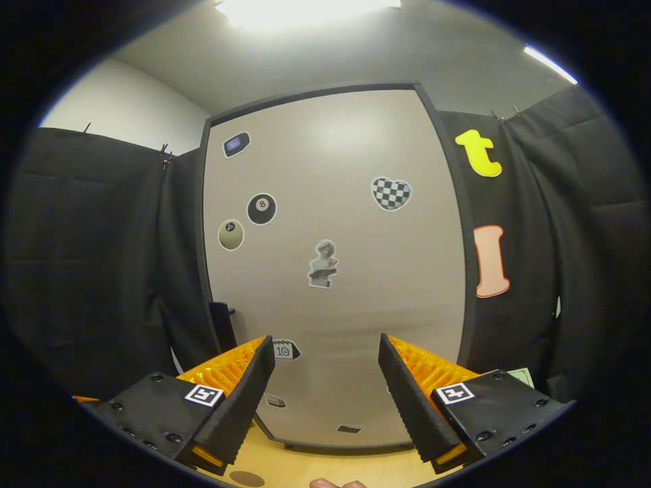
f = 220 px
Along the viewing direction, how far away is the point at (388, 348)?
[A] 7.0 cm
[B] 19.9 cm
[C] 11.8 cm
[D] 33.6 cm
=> [C]
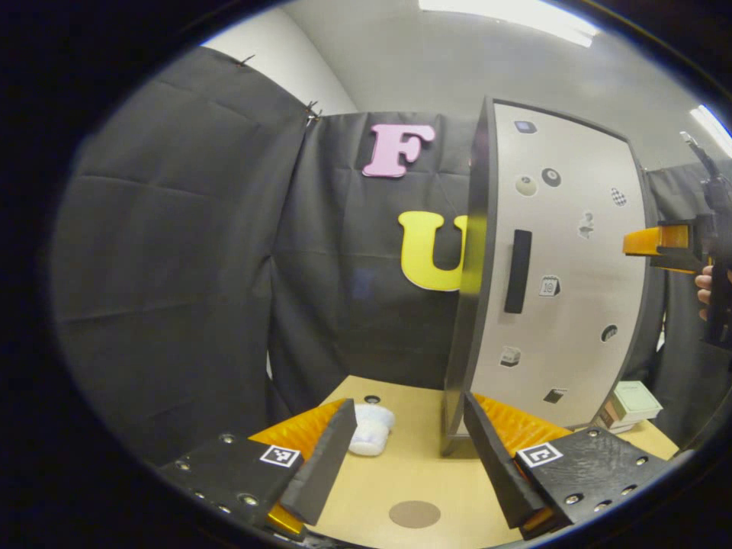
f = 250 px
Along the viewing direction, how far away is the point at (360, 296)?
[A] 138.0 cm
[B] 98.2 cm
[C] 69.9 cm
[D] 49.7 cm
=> [B]
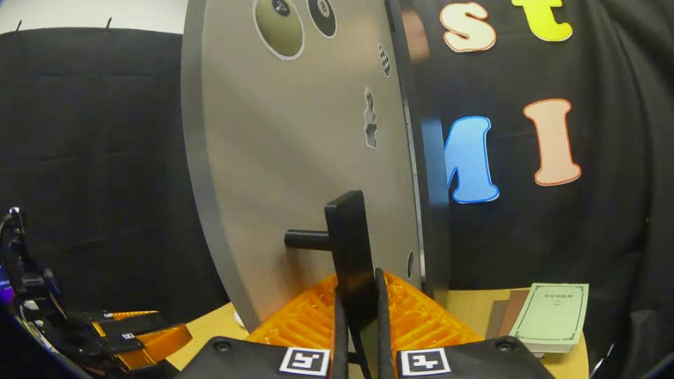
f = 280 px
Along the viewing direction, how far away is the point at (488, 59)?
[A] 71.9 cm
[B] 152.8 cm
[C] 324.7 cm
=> [A]
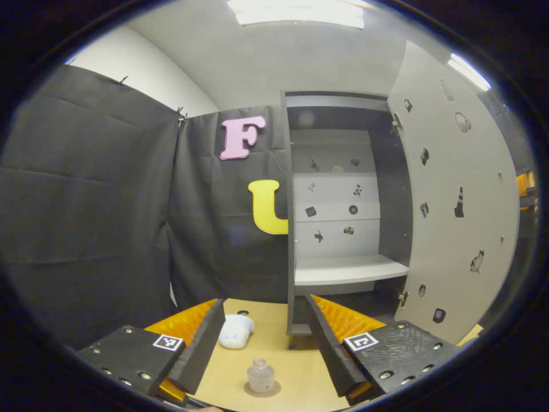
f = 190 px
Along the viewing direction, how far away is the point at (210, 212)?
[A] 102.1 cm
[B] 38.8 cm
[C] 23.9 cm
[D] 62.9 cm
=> [A]
